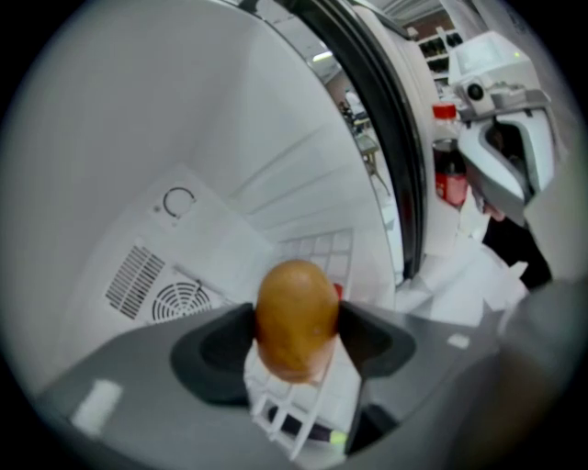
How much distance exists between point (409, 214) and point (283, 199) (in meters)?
0.16

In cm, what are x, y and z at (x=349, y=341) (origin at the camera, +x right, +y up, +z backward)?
(3.3, -6.5, -6.9)

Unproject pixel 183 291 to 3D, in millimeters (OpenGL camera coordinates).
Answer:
(-147, -73, -146)

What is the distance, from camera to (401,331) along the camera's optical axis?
0.04 meters

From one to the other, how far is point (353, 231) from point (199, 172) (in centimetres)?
23.4

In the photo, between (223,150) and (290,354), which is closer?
(290,354)

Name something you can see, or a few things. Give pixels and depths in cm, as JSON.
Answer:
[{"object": "white grid shelf", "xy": [317, 252], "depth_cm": 19.1}, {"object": "fruit", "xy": [294, 313], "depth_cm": 7.1}, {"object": "round fan vent", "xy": [175, 298], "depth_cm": 13.6}]

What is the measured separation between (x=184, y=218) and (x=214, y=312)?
0.17m

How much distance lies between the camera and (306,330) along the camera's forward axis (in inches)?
2.67

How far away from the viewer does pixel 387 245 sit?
0.19 m

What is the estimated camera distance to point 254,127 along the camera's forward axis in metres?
0.11

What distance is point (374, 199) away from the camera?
0.14m

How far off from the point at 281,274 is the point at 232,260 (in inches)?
6.21

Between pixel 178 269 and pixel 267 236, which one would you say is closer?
pixel 178 269

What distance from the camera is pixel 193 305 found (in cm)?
15.1

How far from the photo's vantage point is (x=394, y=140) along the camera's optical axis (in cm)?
9.1

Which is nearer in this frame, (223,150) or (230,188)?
(223,150)

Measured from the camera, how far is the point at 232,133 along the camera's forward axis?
11.9 centimetres
